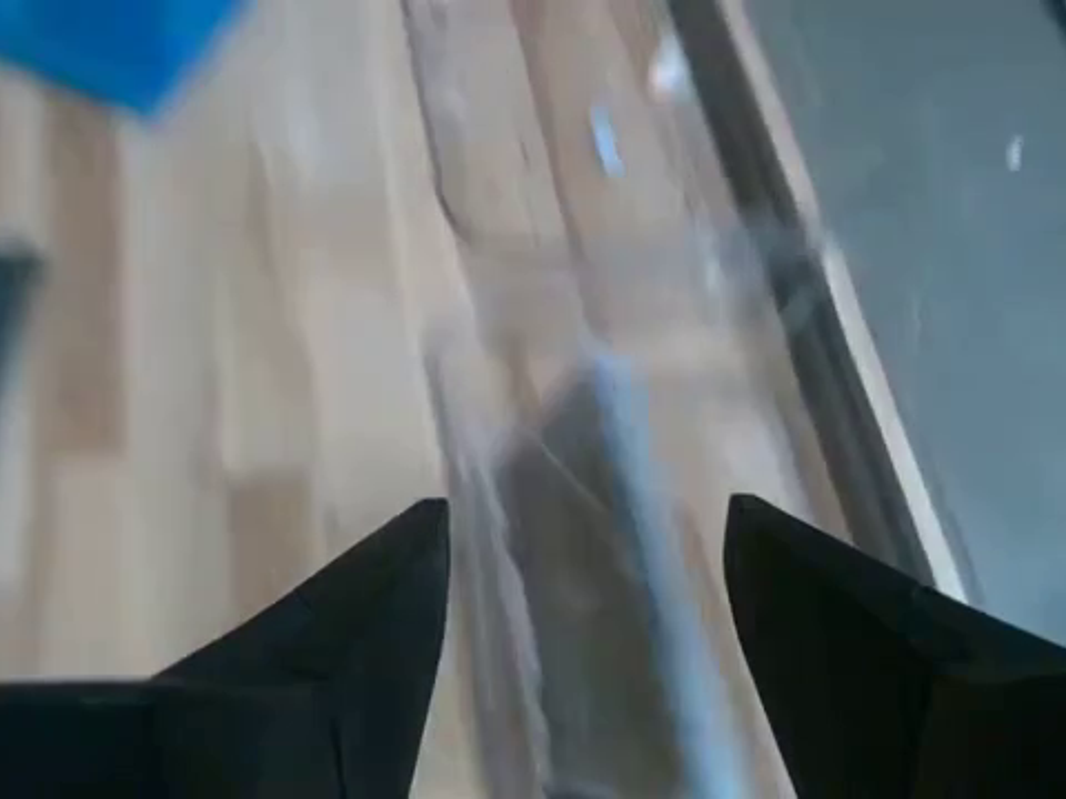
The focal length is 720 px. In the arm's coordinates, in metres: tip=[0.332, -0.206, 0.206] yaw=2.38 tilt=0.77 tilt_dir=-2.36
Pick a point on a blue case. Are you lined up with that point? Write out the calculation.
Blue case: pixel (114, 47)
Spot straight below the gripper: (528, 645)
Gap right in the picture ≈ -0.230 m
Gap up in the picture ≈ 0.312 m
Picture right, in the arm's axes = (cos(yaw), sin(yaw)) = (cos(2.38), sin(2.38)) = (-0.724, 0.690)
Picture up, in the arm's axes = (-sin(yaw), cos(yaw)) = (-0.690, -0.724)
Move = gap right · picture right + gap up · picture up = -0.230 · (-0.724, 0.690) + 0.312 · (-0.690, -0.724) = (-0.049, -0.385) m
Target = tip + move = (0.332, -0.206) + (-0.049, -0.385) = (0.283, -0.591) m
Distance to move = √((-0.049)² + (-0.385)²) = 0.388 m
Lined up (within 0.02 m)? 0.388 ≥ 0.02, so no
